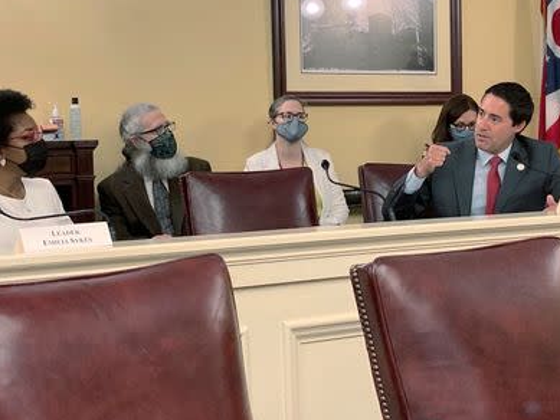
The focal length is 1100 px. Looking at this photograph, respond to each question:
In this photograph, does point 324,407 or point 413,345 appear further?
point 324,407

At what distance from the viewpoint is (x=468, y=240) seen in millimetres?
2728

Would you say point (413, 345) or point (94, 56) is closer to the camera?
point (413, 345)

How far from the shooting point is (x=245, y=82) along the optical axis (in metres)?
5.59

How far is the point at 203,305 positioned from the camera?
1555 millimetres

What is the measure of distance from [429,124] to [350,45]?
686 mm

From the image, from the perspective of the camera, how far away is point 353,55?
230 inches

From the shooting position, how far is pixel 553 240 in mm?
1892

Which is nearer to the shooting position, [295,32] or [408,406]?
[408,406]

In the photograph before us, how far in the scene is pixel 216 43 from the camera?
551 centimetres

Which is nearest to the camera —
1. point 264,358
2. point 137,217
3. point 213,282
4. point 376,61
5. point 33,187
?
point 213,282

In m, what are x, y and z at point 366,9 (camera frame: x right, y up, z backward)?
(0.46, 1.08, -5.86)

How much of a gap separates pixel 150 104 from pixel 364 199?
1693 mm

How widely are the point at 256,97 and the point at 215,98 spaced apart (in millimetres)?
231

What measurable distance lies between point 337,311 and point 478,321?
30.1 inches

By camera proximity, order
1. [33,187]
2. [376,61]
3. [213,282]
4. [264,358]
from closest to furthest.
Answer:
[213,282] → [264,358] → [33,187] → [376,61]

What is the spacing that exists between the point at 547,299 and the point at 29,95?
3.69m

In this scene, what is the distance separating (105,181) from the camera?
16.6ft

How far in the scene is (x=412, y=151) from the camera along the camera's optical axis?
6.08 m

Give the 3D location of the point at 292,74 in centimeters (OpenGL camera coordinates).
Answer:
(7, 70, -568)

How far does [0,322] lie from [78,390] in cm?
13

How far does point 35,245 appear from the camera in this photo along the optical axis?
228 cm

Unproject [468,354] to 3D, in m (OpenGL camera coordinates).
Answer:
(0.30, -0.23, -1.73)
